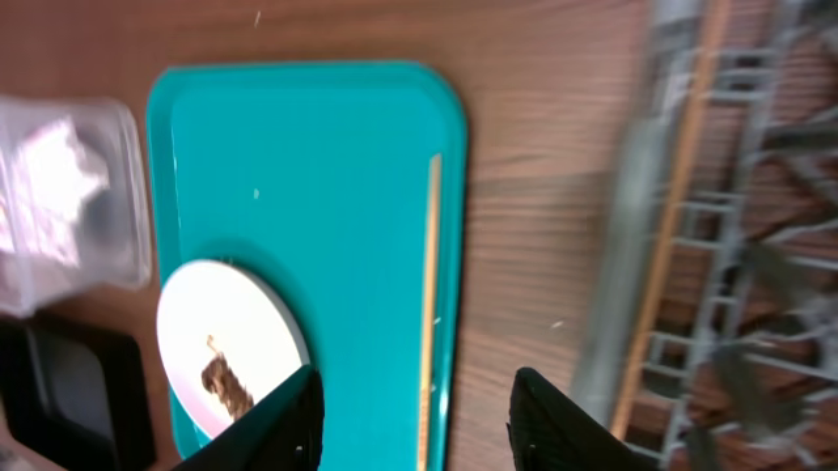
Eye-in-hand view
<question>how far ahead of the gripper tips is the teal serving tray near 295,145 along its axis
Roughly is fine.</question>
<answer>10 inches</answer>
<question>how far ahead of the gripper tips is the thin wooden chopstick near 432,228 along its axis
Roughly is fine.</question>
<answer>7 inches</answer>
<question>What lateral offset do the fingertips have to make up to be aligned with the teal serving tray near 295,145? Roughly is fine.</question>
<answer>4 inches to the left</answer>
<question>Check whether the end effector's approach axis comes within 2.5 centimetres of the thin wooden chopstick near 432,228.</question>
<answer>No</answer>
